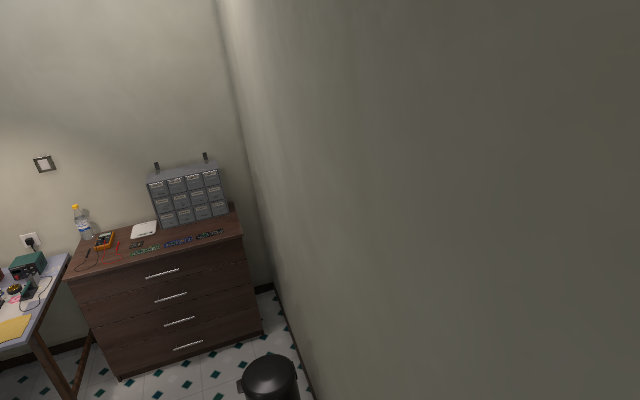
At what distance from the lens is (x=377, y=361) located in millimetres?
765

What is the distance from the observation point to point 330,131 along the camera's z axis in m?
0.702

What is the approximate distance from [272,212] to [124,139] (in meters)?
0.997

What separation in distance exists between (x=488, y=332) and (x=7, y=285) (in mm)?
2496

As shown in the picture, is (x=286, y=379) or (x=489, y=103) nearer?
(x=489, y=103)

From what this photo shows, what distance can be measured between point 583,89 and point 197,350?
8.294 ft

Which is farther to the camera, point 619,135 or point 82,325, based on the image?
point 82,325

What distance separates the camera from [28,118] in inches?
78.12

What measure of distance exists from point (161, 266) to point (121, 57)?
1109mm

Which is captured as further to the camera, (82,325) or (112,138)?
(82,325)

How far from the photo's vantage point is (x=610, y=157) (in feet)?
0.723

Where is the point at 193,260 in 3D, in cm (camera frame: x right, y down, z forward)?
(-68.4, 32.7, 209.2)

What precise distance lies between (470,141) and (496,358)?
0.212m

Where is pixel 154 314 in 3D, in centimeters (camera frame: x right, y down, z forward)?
(-91.8, 63.5, 214.5)

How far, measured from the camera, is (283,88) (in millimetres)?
988

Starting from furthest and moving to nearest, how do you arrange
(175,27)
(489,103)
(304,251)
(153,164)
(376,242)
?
(153,164) > (175,27) > (304,251) > (376,242) > (489,103)

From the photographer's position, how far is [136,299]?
2075 mm

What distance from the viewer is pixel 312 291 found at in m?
1.306

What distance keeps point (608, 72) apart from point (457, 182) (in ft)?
0.549

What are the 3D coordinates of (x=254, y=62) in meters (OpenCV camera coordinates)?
(-0.224, -0.470, 1.323)

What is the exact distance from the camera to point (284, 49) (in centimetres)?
88.2

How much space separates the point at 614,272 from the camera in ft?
0.770

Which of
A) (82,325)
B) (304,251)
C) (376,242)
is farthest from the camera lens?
(82,325)
